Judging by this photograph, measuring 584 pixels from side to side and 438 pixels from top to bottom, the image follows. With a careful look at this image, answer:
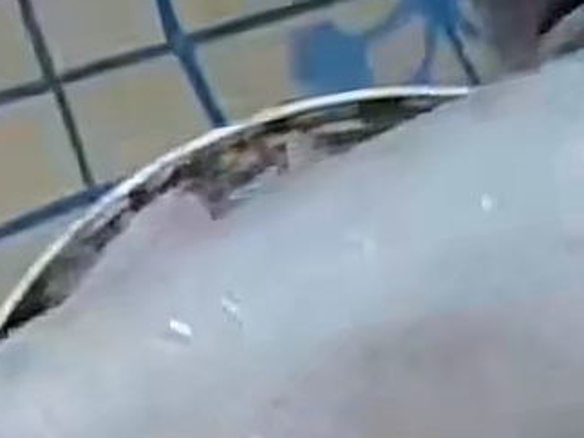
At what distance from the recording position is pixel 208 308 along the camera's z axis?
261 mm

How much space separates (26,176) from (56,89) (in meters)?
0.065

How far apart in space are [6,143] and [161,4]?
0.141m

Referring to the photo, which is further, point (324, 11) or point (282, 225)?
point (324, 11)

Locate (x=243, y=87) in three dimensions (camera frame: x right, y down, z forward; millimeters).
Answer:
(-32, -85, 899)

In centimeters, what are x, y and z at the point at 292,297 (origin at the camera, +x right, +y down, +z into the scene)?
(0.0, 1.5, 26.3)

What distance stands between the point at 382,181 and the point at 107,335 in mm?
60

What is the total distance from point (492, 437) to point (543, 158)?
5.8cm

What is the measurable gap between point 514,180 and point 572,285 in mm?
24

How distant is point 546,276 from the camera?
0.273 m

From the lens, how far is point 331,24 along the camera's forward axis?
907 mm

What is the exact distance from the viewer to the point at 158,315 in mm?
261

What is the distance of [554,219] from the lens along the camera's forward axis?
0.892 ft

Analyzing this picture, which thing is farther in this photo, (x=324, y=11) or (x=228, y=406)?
(x=324, y=11)

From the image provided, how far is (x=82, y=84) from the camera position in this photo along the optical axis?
0.877 metres

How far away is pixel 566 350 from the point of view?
0.278 meters

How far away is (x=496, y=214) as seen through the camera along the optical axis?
10.65 inches

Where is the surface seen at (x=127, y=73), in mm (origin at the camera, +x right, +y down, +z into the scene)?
(-105, -93, 882)

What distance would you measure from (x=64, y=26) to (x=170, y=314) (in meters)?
0.662

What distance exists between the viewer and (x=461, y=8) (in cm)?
88.9
